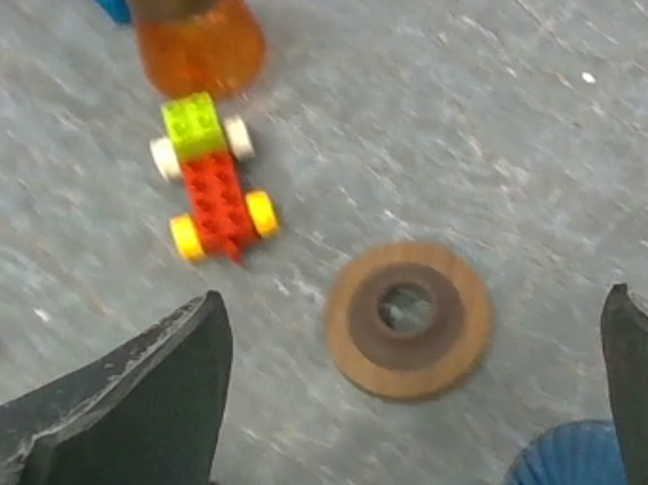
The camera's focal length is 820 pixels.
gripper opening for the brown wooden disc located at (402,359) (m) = 0.099
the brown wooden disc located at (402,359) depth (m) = 0.474
